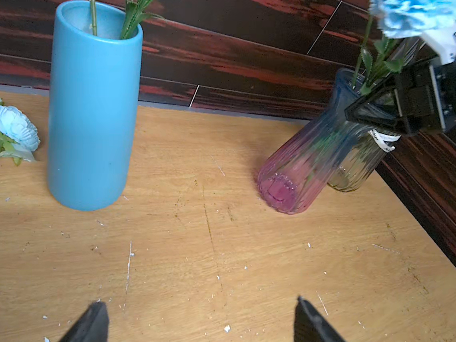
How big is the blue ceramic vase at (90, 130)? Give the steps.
Physical span ~ 21.9 cm
Edge pixels: (85, 210), (100, 3)
Apparent span = sqrt((100 - 85)**2 + (210 - 3)**2) = 208 px
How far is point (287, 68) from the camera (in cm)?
59.6
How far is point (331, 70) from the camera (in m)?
0.646
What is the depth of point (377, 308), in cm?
41.1
